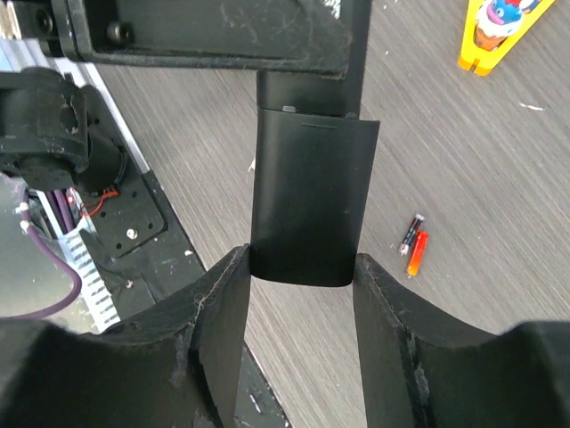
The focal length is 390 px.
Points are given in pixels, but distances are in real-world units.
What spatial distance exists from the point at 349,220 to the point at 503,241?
30.0 cm

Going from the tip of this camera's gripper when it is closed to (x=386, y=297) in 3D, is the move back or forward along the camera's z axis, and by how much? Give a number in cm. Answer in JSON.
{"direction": "back", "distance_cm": 5.5}

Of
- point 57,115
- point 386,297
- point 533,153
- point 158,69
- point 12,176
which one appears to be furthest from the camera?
point 158,69

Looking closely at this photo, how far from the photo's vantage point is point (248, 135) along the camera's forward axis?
42.2 cm

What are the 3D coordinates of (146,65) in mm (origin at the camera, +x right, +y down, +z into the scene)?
(-43, -46, 122)

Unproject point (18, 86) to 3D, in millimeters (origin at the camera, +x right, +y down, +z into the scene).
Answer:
(-205, -98, 308)

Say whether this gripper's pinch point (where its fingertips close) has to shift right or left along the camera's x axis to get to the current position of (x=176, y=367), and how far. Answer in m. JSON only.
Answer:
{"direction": "left", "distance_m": 0.025}

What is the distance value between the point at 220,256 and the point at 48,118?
19.2cm

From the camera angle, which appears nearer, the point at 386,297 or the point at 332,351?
the point at 386,297

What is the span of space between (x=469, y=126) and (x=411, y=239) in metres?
0.134

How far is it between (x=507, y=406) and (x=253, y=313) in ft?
1.192

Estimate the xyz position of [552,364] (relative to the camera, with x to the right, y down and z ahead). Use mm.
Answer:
(24, 13, 32)

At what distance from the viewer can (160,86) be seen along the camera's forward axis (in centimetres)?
45.0

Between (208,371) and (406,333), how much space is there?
1.74 inches

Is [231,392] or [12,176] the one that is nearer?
[231,392]

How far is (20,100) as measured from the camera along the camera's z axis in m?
0.307

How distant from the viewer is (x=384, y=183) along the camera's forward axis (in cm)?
38.9

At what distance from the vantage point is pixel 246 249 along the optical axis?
14.4 centimetres

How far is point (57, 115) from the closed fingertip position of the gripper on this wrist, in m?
0.268

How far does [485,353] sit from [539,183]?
396 mm

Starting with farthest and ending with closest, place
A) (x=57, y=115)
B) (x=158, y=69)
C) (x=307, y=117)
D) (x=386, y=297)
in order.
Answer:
(x=158, y=69) > (x=57, y=115) > (x=307, y=117) > (x=386, y=297)

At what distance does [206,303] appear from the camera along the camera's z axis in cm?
9.2

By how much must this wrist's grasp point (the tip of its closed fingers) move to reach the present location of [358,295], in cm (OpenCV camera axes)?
(1.8, 1.0, -2.1)

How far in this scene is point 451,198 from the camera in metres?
0.375

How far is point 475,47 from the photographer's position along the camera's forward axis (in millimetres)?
379

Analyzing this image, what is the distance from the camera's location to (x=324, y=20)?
12.1cm

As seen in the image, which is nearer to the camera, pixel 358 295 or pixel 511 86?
pixel 358 295
